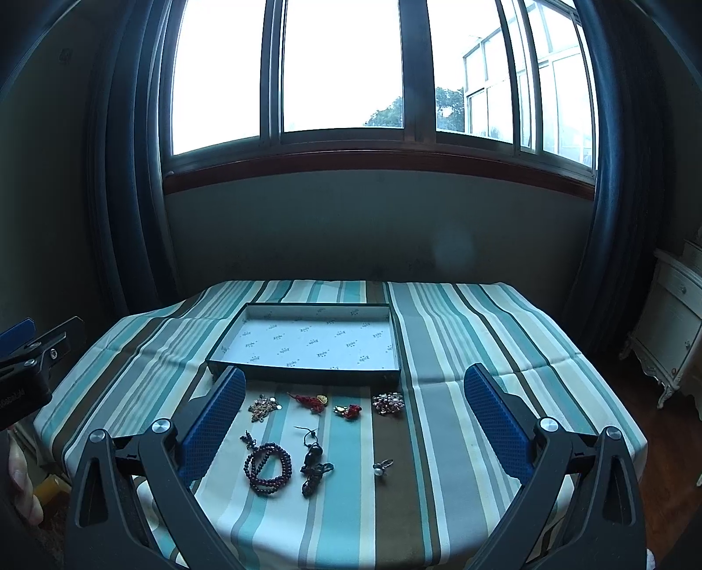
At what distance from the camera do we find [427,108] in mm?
860

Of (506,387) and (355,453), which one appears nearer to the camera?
(355,453)

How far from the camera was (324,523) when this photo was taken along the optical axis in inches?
8.30

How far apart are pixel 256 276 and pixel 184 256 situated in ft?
1.19

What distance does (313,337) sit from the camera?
52.6 centimetres

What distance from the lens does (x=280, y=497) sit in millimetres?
237

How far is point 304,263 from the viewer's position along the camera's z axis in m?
1.02

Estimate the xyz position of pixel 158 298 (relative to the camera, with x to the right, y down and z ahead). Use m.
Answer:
(-0.794, 0.018, 0.881)

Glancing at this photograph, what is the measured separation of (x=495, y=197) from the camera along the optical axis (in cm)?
88.3

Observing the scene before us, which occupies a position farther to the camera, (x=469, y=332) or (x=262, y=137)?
(x=262, y=137)

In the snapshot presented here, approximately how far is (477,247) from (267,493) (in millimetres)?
1033

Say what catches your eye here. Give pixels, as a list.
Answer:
- white cabinet [671, 324]

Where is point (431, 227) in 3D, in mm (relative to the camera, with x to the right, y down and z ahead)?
(288, -249, 948)

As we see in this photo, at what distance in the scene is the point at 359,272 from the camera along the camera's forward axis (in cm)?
103.2

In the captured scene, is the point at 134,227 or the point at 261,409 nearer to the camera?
the point at 261,409

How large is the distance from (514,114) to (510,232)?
529 millimetres

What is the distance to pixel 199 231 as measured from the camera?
954 millimetres

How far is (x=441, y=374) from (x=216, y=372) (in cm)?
38.7
